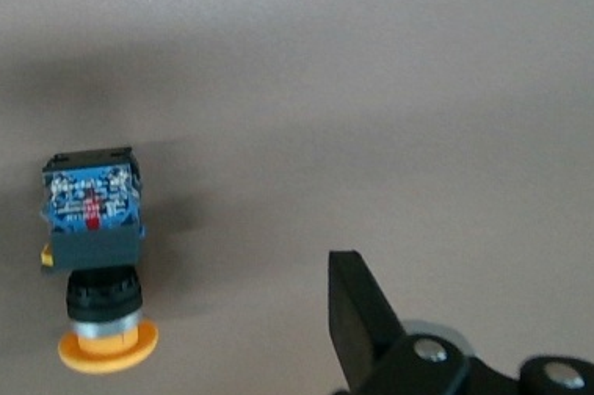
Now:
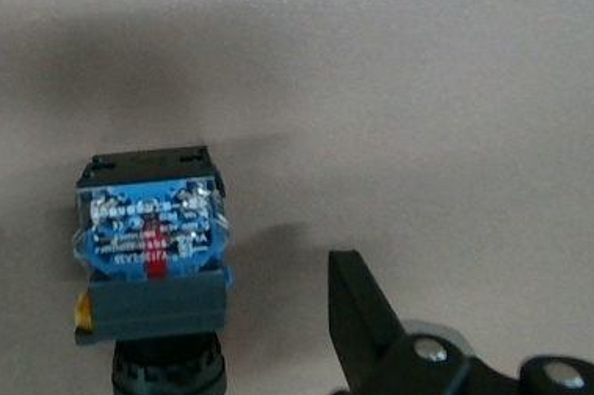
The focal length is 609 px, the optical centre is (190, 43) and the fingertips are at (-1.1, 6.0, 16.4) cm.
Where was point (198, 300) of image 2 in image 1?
[121, 244]
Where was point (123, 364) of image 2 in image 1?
[72, 287]
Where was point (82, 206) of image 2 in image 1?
[45, 184]
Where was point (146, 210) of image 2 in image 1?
[86, 186]
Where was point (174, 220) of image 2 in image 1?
[104, 192]
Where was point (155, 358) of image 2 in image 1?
[94, 282]
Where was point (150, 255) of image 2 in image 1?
[89, 215]
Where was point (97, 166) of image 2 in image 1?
[57, 160]
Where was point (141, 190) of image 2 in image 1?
[84, 173]
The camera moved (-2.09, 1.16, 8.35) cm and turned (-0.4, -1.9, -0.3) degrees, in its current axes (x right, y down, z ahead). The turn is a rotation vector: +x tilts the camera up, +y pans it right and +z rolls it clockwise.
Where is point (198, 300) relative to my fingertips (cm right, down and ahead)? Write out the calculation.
In image 1: (121, 244)
Lens distortion: small
With the camera's turn undone = (121, 244) rotated by (0.4, 1.9, 0.3) degrees = (140, 238)
Disparity in y = 238 - 300 = -62 px
Pixels from centre = 238 - 43 = 195 px
Depth = (focal length · move down - pixels from centre · move ahead) / disparity = (609 · 1.16 - 195 · 8.35) / (-62) = (706.44 - 1628.25) / (-62) = -921.81 / (-62) = 14.9 cm
Right of the camera = (x - centre x) · depth / focal length = (198 - 190) · 14.9 / 609 = 0.2 cm
Down from the camera = (y - centre y) · depth / focal length = (300 - 43) · 14.9 / 609 = 6.3 cm
From the fingertips = (right, down, depth) - fingertips = (0.2, 6.3, 14.9) - (-1.1, 6.0, 16.4) = (1.3, 0.3, -1.5) cm
If I closed now, would that point be between the fingertips? yes
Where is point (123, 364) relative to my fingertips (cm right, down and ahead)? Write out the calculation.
In image 1: (72, 287)
Lens distortion: small
With the camera's turn undone = (72, 287) rotated by (0.4, 1.9, 0.3) degrees = (92, 280)
Disparity in y = 280 - 364 = -84 px
Pixels from centre = 280 - 43 = 237 px
Depth = (focal length · move down - pixels from centre · move ahead) / disparity = (609 · 1.16 - 237 · 8.35) / (-84) = (706.44 - 1978.95) / (-84) = -1272.51 / (-84) = 15.1 cm
Right of the camera = (x - centre x) · depth / focal length = (123 - 190) · 15.1 / 609 = -1.7 cm
Down from the camera = (y - centre y) · depth / focal length = (364 - 43) · 15.1 / 609 = 8.0 cm
From the fingertips = (right, down, depth) - fingertips = (-1.7, 8.0, 15.1) - (-1.1, 6.0, 16.4) = (-0.6, 2.0, -1.3) cm
If I closed now, would that point be between the fingertips? no
